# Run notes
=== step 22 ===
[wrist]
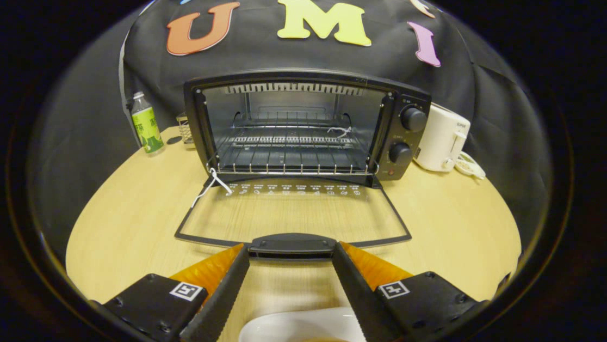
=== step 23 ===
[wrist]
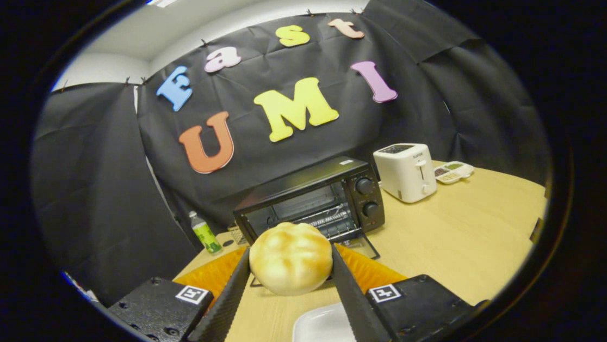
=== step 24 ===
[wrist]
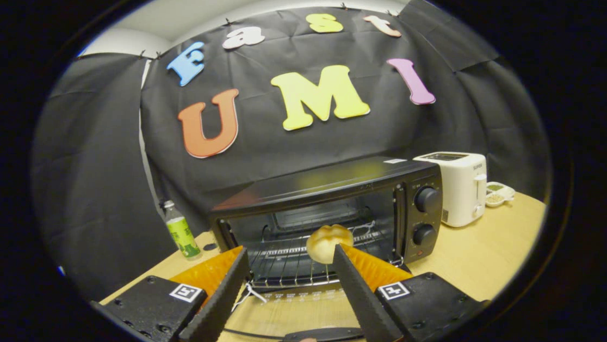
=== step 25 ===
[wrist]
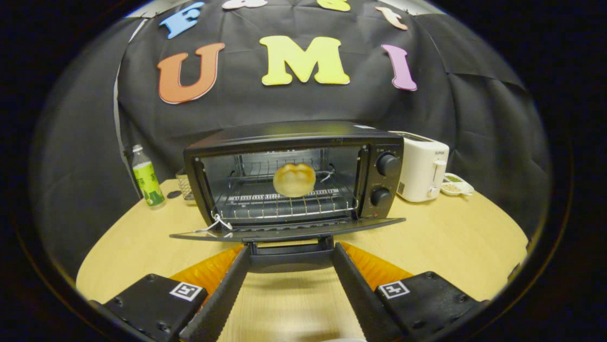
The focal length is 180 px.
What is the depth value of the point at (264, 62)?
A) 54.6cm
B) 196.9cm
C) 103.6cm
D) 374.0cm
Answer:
A) 54.6cm
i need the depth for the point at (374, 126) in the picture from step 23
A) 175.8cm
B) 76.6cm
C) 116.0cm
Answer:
B) 76.6cm
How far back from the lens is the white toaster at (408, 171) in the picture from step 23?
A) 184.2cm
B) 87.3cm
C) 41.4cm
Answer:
C) 41.4cm
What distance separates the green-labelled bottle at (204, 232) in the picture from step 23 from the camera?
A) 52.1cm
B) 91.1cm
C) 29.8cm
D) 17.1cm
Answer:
A) 52.1cm
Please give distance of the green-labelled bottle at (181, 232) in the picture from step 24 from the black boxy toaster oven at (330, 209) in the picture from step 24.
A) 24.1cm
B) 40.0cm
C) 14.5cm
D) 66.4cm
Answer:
B) 40.0cm
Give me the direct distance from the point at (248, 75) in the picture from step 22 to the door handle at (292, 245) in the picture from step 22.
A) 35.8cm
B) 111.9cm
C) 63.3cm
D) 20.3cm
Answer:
D) 20.3cm
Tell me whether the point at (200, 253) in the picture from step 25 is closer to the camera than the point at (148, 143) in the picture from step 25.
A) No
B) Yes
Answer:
B) Yes
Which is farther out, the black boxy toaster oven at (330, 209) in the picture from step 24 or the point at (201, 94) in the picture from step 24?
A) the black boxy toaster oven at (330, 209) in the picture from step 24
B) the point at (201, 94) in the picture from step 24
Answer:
B) the point at (201, 94) in the picture from step 24
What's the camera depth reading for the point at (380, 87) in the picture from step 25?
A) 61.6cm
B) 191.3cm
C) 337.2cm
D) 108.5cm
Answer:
A) 61.6cm
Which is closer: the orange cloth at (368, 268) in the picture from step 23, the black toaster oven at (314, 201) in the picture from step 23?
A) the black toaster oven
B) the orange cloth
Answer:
B) the orange cloth
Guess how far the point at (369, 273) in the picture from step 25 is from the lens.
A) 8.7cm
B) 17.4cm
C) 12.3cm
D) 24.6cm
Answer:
A) 8.7cm
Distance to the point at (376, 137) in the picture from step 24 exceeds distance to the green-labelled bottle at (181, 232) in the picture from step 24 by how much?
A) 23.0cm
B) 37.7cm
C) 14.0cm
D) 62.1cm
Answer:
A) 23.0cm
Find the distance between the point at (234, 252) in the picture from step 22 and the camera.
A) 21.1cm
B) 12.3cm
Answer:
B) 12.3cm
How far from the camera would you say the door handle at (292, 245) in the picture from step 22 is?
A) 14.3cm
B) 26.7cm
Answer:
A) 14.3cm
